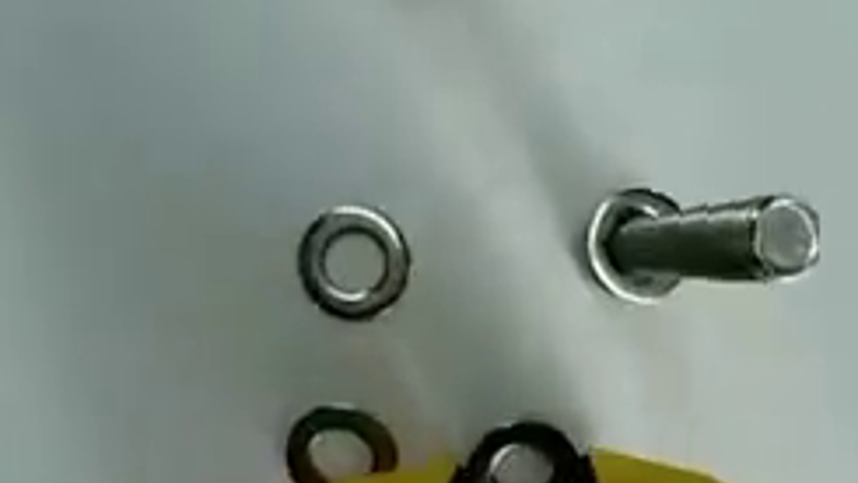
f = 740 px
Operator: What's the z-distance of the silver washer at x=351, y=222 from the camera?
A) 13cm
B) 8cm
Robot: A
Operator: The silver washer at x=351, y=222 — how wide is it in reality?
A) 3cm
B) 2cm
Robot: B
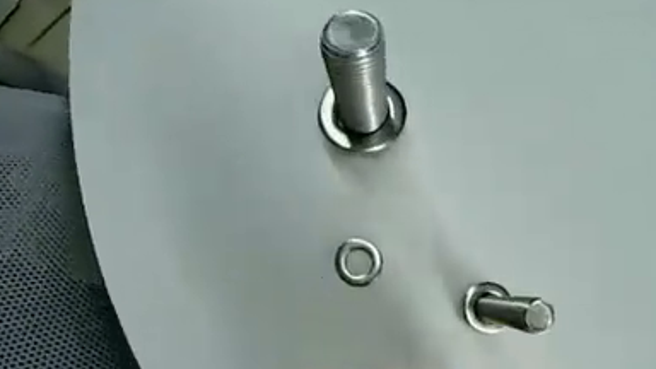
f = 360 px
Operator: What's the z-distance of the small steel washer at x=356, y=246 from the camera?
A) 15cm
B) 10cm
Robot: A
Operator: The small steel washer at x=356, y=246 — how wide is it in reality, in centimetres? A rough figure will do.
Robot: 2cm
